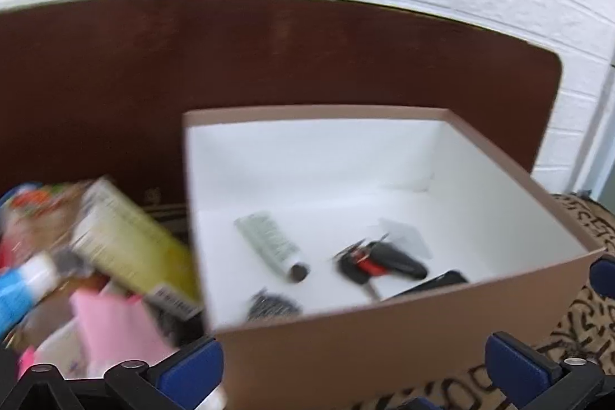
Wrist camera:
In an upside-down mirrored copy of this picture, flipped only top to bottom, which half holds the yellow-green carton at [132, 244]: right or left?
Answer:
left
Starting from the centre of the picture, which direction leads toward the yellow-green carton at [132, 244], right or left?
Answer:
left
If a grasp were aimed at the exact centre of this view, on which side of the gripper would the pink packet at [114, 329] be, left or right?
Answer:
left
